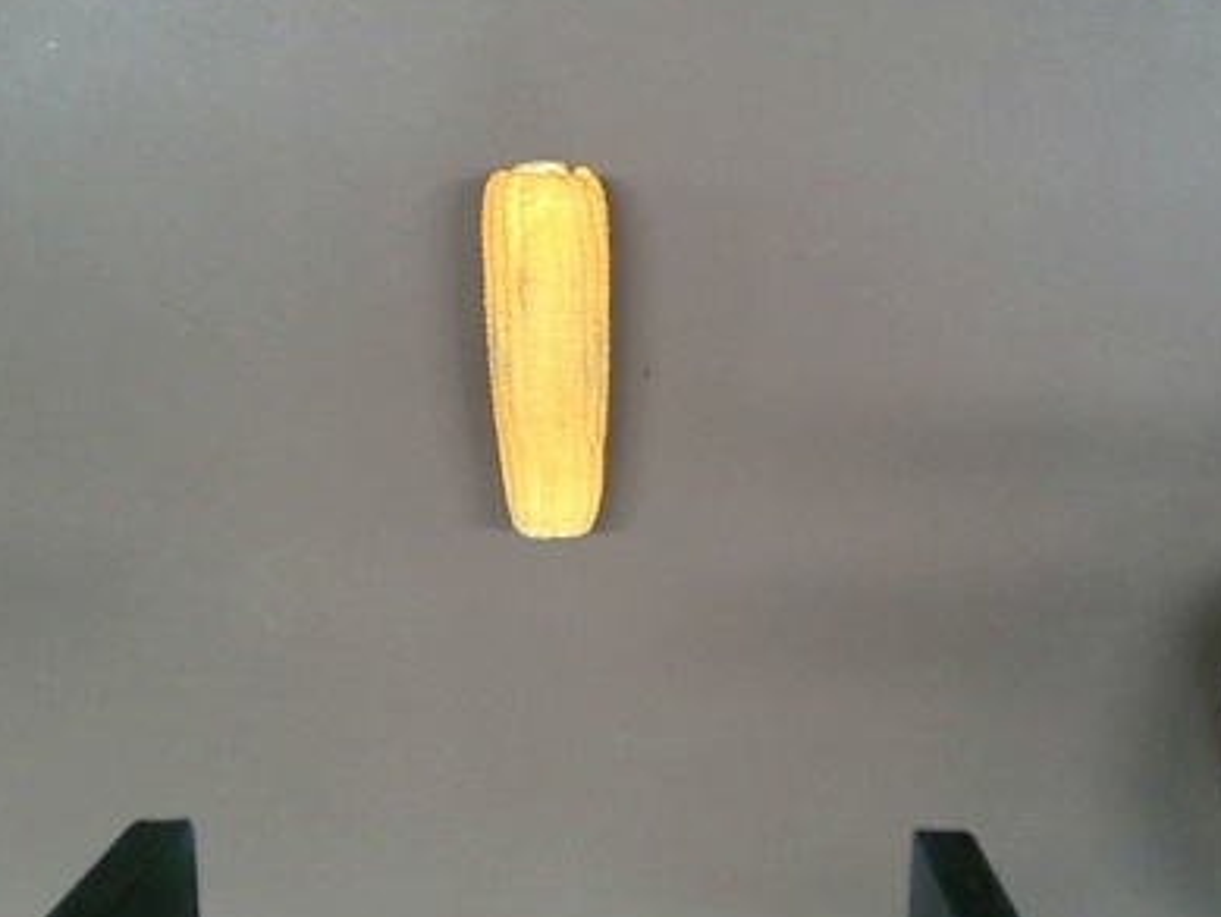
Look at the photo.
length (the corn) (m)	0.153
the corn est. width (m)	0.048
